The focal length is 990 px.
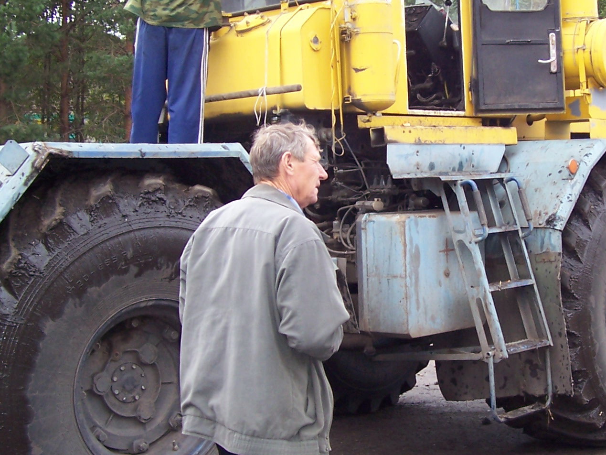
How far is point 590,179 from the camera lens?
578 centimetres

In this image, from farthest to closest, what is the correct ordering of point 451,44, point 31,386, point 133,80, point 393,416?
point 393,416 > point 451,44 > point 133,80 > point 31,386

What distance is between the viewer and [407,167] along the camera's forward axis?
521cm

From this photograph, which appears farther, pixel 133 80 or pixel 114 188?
pixel 133 80

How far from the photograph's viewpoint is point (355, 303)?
202 inches

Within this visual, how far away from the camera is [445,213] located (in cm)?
516

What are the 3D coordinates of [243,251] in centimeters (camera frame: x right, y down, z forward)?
(-18, 7, 312)

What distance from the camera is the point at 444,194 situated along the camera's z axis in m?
5.24

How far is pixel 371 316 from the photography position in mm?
4954

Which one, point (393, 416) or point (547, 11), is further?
point (393, 416)

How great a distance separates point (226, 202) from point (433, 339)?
160 cm

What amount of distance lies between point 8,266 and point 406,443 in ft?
10.7

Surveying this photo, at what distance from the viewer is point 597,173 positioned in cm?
583

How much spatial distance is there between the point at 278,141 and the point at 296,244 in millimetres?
401

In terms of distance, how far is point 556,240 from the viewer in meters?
5.38

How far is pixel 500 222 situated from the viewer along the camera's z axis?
5.37 m

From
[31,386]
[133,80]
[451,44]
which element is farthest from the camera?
[451,44]

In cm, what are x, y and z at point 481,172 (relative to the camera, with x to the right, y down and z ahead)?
(102, -32, 558)

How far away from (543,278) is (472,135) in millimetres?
908

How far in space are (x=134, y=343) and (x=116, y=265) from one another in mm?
381

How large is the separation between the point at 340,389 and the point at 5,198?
359 centimetres

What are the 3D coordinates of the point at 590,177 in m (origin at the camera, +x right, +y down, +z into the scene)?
(1.73, -0.30, 5.79)
